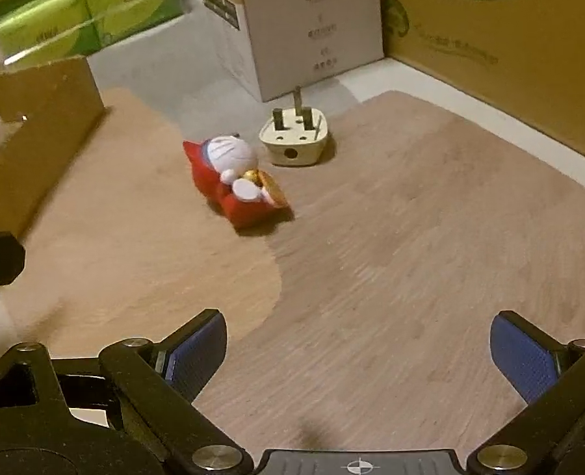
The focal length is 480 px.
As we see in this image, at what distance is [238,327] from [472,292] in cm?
12.7

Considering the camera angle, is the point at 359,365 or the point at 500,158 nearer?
the point at 359,365

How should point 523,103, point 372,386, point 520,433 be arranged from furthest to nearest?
point 523,103 → point 372,386 → point 520,433

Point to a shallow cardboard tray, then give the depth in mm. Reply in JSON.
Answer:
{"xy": [16, 141], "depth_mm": 335}

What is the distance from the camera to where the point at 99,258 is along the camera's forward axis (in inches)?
12.36

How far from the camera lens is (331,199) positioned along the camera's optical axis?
12.46 inches

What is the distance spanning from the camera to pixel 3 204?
324mm

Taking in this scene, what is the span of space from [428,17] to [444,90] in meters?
0.065

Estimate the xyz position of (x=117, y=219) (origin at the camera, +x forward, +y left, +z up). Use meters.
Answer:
(0.339, 0.128, 0.011)

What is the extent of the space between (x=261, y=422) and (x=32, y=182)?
0.900 feet

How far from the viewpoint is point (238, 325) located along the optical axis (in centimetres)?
26.0

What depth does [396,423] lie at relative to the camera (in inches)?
8.15

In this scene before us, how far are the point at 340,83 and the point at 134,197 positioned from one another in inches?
8.08

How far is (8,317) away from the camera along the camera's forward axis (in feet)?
0.949

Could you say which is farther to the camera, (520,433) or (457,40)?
(457,40)

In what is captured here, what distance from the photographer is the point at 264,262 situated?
28.9 cm

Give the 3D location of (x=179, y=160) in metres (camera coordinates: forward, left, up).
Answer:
(0.377, 0.091, 0.059)

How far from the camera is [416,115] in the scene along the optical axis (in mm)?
366
